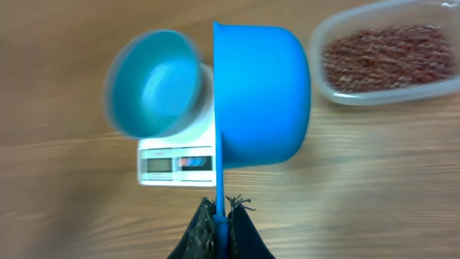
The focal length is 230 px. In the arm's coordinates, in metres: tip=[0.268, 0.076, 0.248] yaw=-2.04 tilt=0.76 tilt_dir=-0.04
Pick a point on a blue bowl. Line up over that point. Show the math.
Blue bowl: pixel (154, 78)
Spot straight below the gripper: (295, 195)
Offset right in the picture: about -0.226 m
Offset up in the picture: about 0.198 m
Picture right, in the arm's axes = (cos(yaw), sin(yaw)) = (cos(-2.04), sin(-2.04)) = (-0.452, -0.892)
Picture up, in the arm's axes = (-sin(yaw), cos(yaw)) = (0.892, -0.452)
Move = offset right * picture right + offset up * picture up = -0.226 * (-0.452, -0.892) + 0.198 * (0.892, -0.452) = (0.279, 0.112) m
Goal = tip + move = (0.268, 0.076) + (0.279, 0.112) = (0.547, 0.188) m
Length of the move = sqrt(0.279^2 + 0.112^2) = 0.301 m
Lined up to begin with (within 0.02 m)? 0.301 >= 0.02, so no
